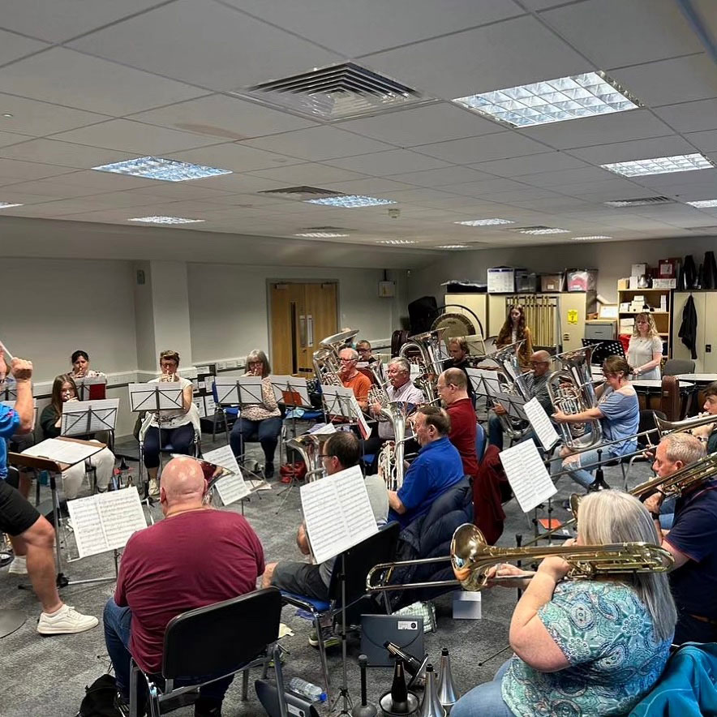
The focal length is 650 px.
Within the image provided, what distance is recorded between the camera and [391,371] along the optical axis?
20.4 ft

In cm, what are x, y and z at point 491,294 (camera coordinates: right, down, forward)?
(255, -123, 1250)

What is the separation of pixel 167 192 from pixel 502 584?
404cm

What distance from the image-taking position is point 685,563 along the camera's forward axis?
2.62 m

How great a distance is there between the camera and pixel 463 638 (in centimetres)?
357

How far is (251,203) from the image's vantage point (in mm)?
5832

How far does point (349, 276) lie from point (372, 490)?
9819 millimetres

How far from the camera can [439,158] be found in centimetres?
406

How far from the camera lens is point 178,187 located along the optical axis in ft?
16.1

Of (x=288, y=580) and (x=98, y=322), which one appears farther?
(x=98, y=322)

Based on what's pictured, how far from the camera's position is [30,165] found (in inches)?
156

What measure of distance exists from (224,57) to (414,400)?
4131mm

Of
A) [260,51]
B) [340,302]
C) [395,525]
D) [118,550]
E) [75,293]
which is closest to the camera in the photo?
[260,51]

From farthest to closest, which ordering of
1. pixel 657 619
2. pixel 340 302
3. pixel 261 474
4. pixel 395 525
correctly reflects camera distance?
pixel 340 302, pixel 261 474, pixel 395 525, pixel 657 619

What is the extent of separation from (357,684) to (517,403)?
121 inches

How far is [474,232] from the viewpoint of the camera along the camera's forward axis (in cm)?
921

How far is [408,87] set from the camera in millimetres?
2662

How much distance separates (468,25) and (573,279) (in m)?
10.1

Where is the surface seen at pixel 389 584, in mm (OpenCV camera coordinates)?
(157, 1134, 3289)

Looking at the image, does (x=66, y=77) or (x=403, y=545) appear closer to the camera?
(x=66, y=77)

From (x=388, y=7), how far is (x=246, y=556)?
198 centimetres

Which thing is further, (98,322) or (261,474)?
(98,322)

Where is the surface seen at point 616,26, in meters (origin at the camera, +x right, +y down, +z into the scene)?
(0.82, -1.05, 2.08)
